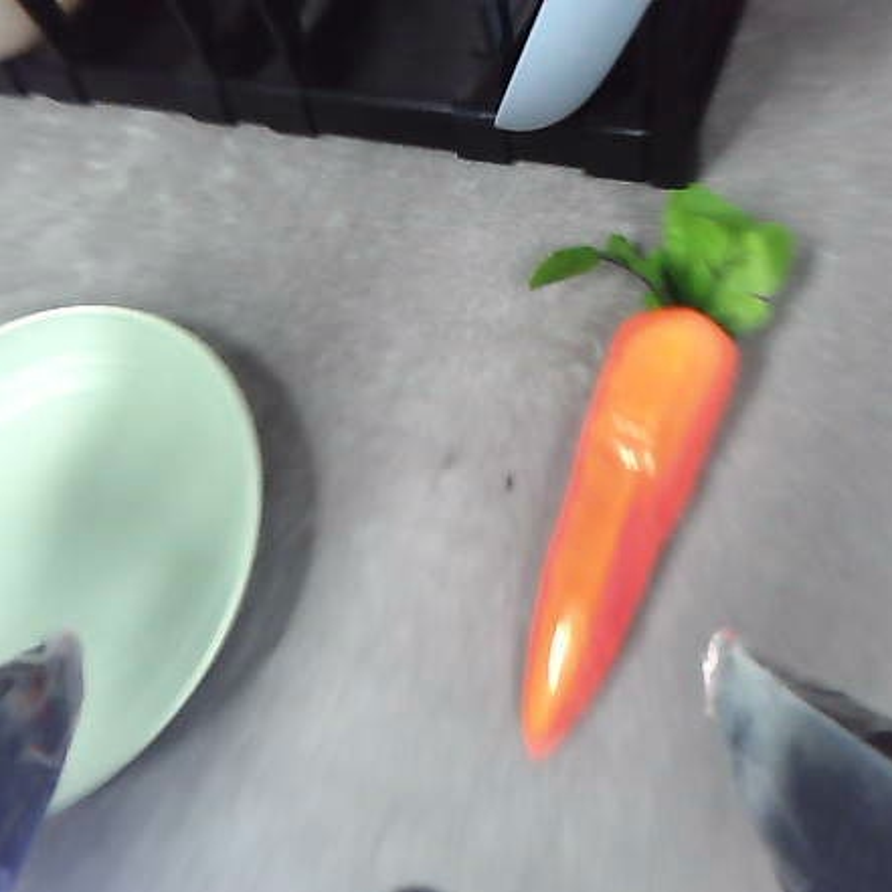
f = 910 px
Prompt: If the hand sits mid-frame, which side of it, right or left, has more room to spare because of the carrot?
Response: Left

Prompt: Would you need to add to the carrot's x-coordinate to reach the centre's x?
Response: No

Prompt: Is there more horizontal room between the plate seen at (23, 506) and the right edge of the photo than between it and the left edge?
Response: Yes

